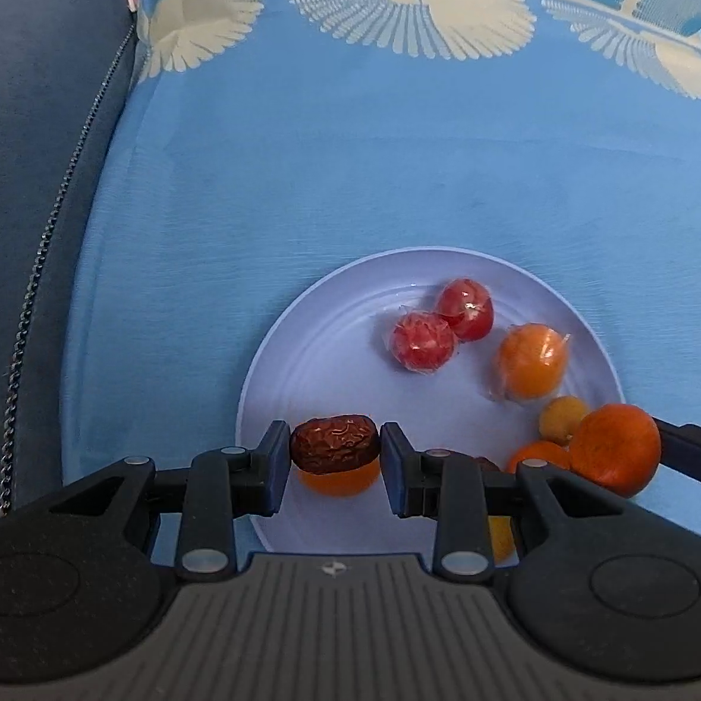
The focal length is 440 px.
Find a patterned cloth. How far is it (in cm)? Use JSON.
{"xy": [599, 109], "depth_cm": 31.4}
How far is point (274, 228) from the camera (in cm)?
26.5
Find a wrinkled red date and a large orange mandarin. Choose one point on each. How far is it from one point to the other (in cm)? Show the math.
Wrinkled red date: pixel (335, 444), depth ~ 14.5 cm
Large orange mandarin: pixel (616, 444), depth ~ 13.0 cm
Offset across the image ~ 9.9 cm
Depth offset = 14.5 - 13.0 = 1.5 cm
Straight-line distance = sqrt(offset across the image**2 + depth offset**2) = sqrt(9.9**2 + 1.5**2) = 10.0 cm
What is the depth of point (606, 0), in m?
0.365
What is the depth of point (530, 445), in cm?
19.2
